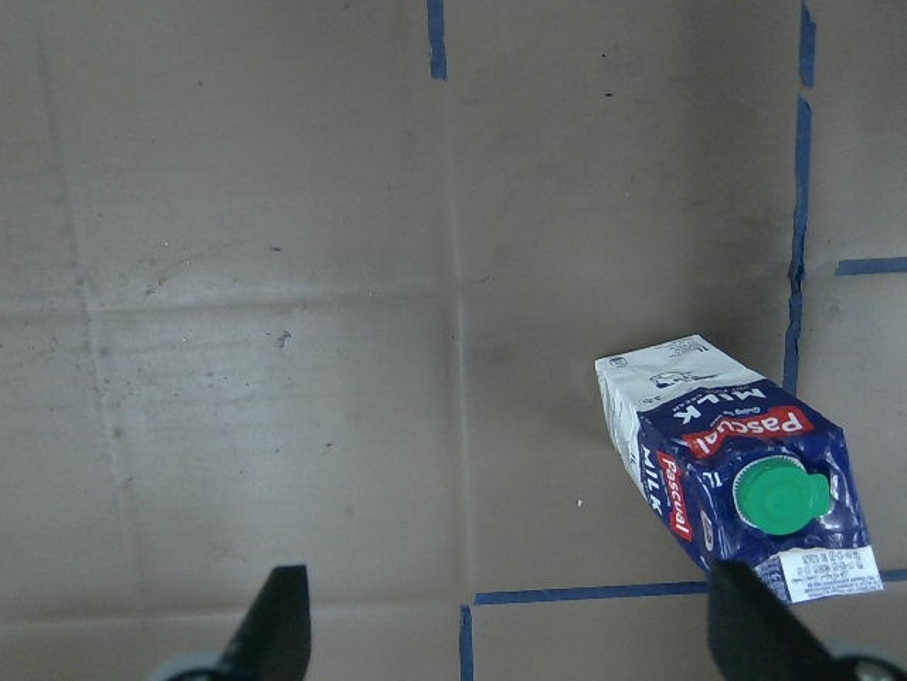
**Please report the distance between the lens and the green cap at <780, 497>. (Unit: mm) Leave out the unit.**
276

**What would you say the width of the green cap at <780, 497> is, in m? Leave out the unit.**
0.036

